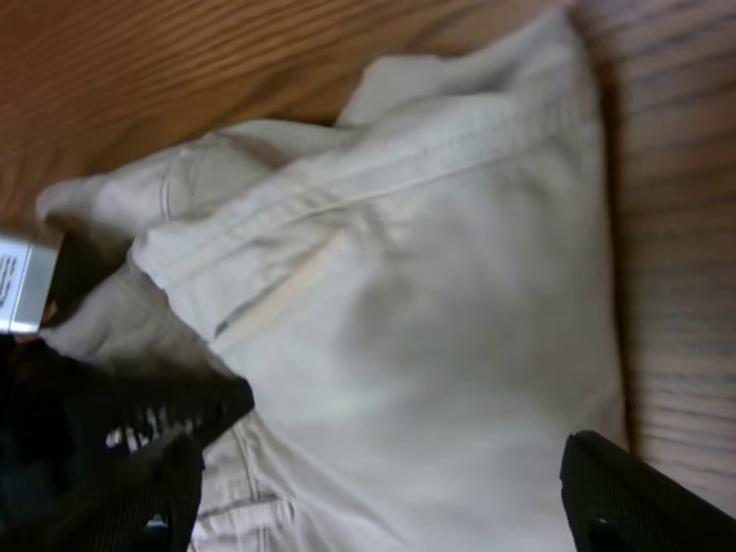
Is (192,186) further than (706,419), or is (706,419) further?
(192,186)

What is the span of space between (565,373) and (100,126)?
10.38 inches

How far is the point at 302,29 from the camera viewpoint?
0.615 feet

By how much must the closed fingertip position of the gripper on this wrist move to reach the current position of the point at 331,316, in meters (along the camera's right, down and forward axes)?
(-0.016, -0.019, 0.095)

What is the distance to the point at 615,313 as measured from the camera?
16.4 cm

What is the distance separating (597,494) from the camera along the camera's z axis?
0.262 ft

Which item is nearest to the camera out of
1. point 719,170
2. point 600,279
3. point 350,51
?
point 719,170

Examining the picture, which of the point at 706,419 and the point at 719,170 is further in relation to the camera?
the point at 706,419

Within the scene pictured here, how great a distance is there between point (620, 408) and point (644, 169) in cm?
8.3

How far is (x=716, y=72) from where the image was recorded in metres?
0.128

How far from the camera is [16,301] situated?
0.192 metres

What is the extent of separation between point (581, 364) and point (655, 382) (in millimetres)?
26

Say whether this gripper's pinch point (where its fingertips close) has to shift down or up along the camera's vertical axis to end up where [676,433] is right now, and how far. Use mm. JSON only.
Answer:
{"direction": "down", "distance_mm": 20}

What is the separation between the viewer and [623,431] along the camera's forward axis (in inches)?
6.90

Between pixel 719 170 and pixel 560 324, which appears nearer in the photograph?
pixel 719 170

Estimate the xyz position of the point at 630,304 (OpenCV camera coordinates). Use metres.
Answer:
(0.086, 0.009, 0.161)

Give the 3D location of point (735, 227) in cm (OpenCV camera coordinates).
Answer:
(10.5, -1.4, 13.8)

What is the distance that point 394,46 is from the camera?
0.171 m

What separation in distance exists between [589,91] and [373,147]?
0.069m

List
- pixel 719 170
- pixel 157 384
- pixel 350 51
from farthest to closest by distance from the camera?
pixel 157 384
pixel 350 51
pixel 719 170

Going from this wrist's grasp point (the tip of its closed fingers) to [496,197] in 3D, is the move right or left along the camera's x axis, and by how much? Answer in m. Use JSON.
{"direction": "right", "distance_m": 0.039}

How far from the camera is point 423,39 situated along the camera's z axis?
0.541 feet

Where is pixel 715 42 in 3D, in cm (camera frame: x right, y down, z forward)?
(9.0, -6.1, 12.6)

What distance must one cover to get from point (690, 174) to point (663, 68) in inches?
1.21

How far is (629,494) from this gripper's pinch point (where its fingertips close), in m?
0.043

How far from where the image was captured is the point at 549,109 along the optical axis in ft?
0.478

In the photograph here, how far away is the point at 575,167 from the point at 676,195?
0.030 metres
